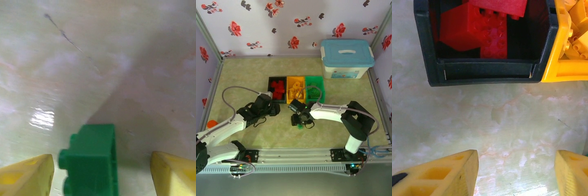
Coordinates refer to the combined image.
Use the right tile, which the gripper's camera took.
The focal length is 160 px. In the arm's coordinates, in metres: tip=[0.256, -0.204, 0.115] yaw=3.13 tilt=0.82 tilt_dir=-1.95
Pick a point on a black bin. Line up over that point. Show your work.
Black bin: pixel (486, 73)
Going straight down, the gripper lands at: (486, 142)
Offset right in the image ≈ -0.011 m
Offset up in the image ≈ 0.067 m
Image right, in the arm's axes = (cos(yaw), sin(yaw)) = (cos(3.13), sin(3.13)) = (-1.000, 0.012)
Image up, in the arm's axes = (-sin(yaw), cos(yaw)) = (-0.012, -1.000)
Move = offset right * image right + offset up * image up = -0.011 * (-1.000, 0.012) + 0.067 * (-0.012, -1.000) = (0.010, -0.067) m
New position = tip + move = (0.256, -0.204) + (0.010, -0.067) = (0.266, -0.271) m
Distance to move = sqrt(0.010^2 + (-0.067)^2) = 0.068 m
Lined up before moving (within 0.02 m)? 0.068 >= 0.02, so no
